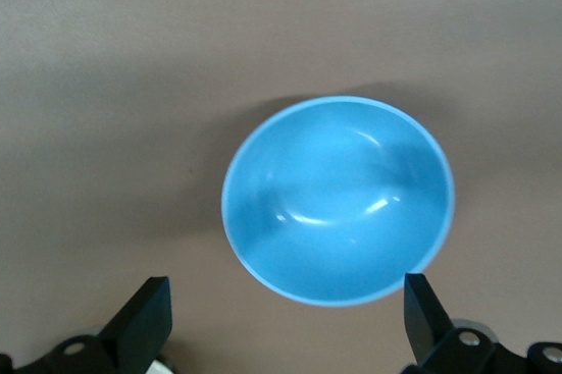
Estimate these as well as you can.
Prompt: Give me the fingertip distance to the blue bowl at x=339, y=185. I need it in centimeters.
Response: 11.9 cm

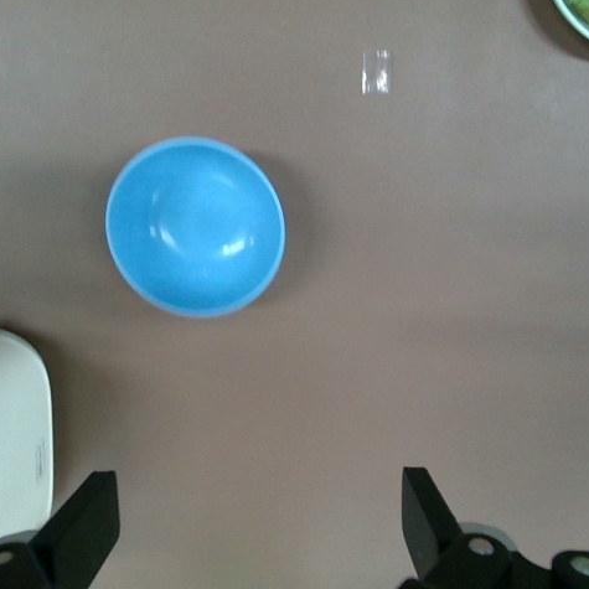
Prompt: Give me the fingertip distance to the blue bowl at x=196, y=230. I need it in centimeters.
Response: 28.2 cm

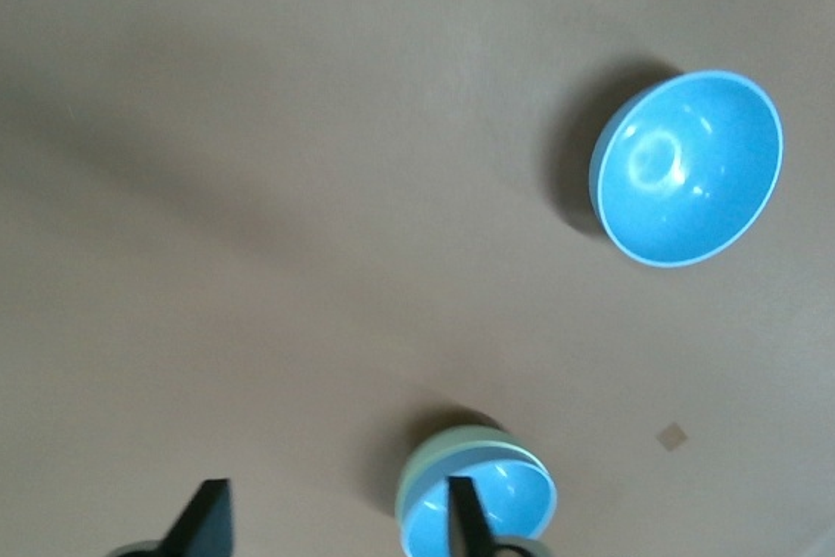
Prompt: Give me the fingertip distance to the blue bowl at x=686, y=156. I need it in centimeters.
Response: 38.9 cm

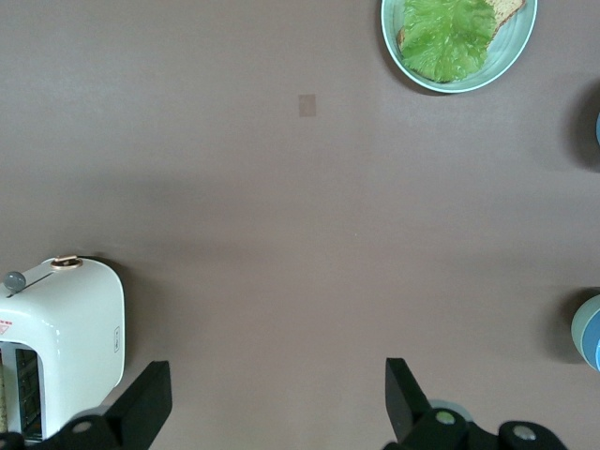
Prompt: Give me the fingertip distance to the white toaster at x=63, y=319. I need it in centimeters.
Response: 39.4 cm

